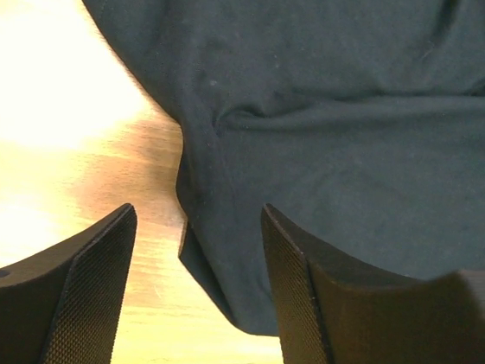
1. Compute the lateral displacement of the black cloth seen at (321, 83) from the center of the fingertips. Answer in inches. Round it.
right by 3 in
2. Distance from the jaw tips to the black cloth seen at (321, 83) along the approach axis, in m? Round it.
about 0.11 m
